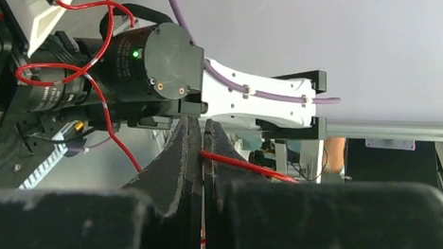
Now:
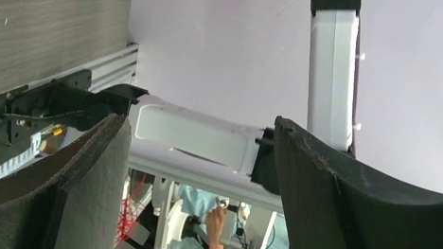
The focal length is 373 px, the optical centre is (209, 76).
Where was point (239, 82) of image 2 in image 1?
[243, 22]
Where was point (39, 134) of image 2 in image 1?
[60, 135]
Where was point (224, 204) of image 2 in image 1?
[273, 141]
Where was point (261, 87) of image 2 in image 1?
[267, 20]
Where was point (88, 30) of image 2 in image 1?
[72, 23]
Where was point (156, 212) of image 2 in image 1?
hidden
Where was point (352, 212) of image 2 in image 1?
on the gripper
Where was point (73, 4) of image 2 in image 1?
hidden
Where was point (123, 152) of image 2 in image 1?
on the gripper
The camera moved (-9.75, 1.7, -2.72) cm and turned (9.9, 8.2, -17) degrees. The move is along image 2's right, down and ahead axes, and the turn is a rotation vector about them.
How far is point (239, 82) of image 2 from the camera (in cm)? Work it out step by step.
Match in image 1: (243, 22)
Lens distortion: small
Without the rotation = (243, 22) rotated by (-9.9, -8.2, 17) degrees = (195, 90)
Shift in x = 195 - 239 = -44 px
Pixels from centre = 195 - 209 = -14 px
Depth = (focal length * move right - pixels from centre * move ahead) / shift = (373 * (-9.75) - (-14) * (-2.72)) / (-44) = (-3636.75 - 38.08) / (-44) = -3674.83 / (-44) = 83.5 cm
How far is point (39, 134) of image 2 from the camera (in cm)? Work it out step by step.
Match in image 1: (60, 135)
Lens distortion: small
Without the rotation = (60, 135) rotated by (-9.9, -8.2, 17) degrees = (-35, 149)
Shift in x = -35 - 39 = -74 px
Pixels from centre = -35 - 209 = -244 px
Depth = (focal length * move right - pixels from centre * move ahead) / shift = (373 * (-9.75) - (-244) * (-2.72)) / (-74) = (-3636.75 - 663.68) / (-74) = -4300.43 / (-74) = 58.1 cm
